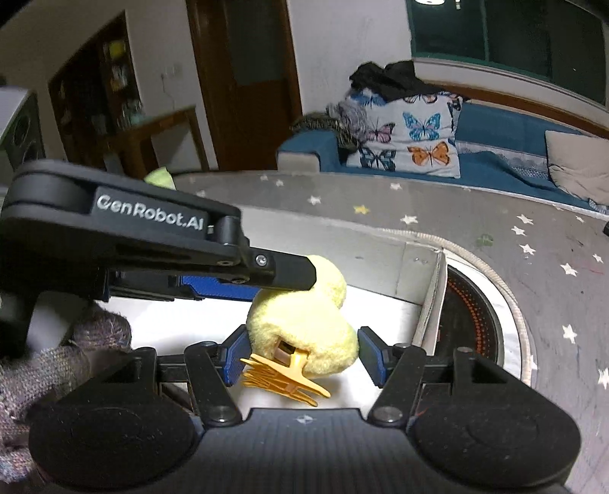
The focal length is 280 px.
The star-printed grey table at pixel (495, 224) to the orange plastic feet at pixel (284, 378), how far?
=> 38.4 centimeters
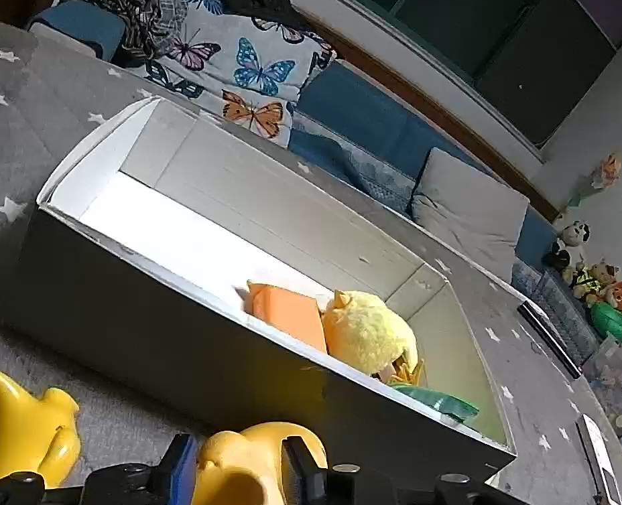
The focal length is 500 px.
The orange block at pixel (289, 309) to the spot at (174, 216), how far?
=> 11.4 centimeters
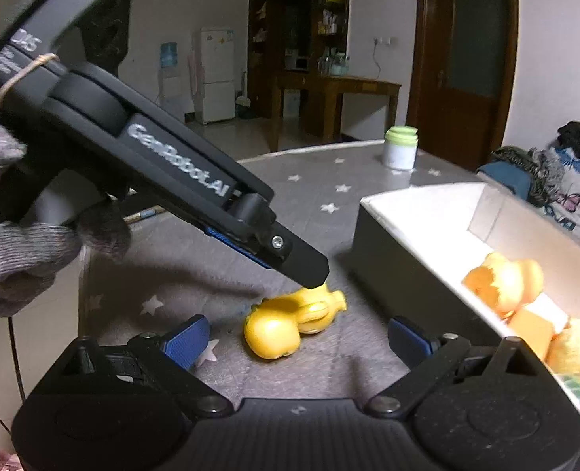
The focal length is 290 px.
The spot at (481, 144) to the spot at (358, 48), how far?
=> 144.1 centimeters
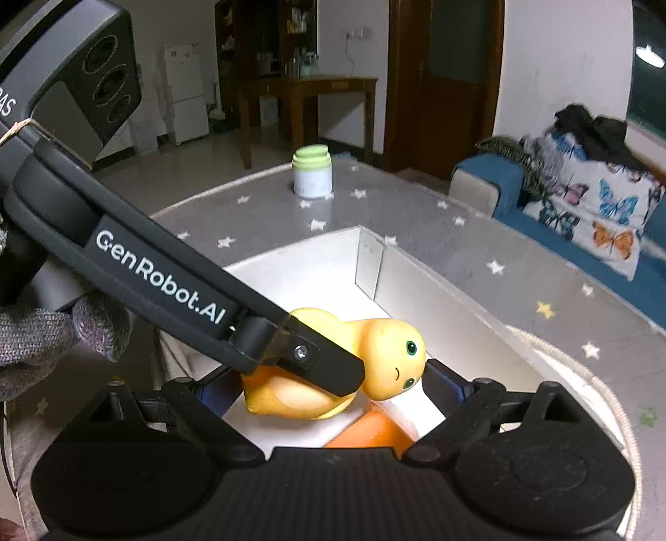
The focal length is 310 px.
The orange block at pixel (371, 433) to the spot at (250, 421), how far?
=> 8.7 centimeters
